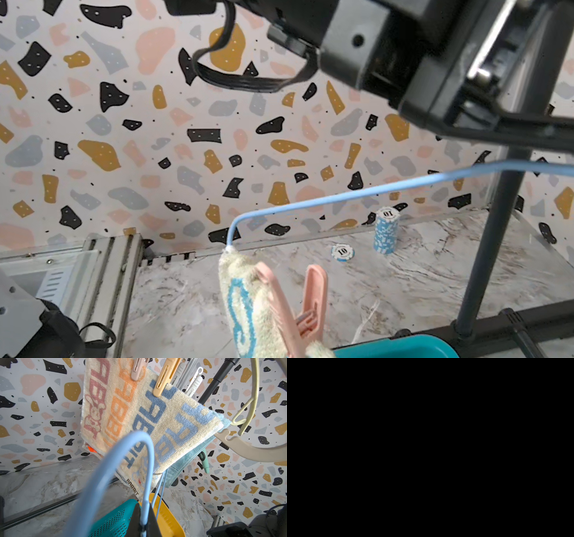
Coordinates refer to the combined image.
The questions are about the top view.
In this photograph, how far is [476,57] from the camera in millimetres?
97

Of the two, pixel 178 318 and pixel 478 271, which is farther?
pixel 178 318

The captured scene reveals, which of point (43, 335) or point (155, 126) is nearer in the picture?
point (43, 335)

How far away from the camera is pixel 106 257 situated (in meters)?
0.685

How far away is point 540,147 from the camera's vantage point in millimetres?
101

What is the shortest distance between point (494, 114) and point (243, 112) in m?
0.571

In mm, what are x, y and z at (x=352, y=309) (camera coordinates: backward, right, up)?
(-567, 100, -183)

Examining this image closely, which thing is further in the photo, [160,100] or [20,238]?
[20,238]

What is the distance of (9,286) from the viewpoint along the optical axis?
14.38 inches

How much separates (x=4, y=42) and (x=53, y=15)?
72 mm

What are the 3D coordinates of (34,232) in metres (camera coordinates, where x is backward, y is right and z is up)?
(-0.700, -0.415, -0.086)

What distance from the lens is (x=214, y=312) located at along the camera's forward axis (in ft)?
1.888

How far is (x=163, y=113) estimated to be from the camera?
63.7 cm

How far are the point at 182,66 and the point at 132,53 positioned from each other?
0.067m

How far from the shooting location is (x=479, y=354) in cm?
48.4

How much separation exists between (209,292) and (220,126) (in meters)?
0.248

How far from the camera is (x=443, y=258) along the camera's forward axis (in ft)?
2.105
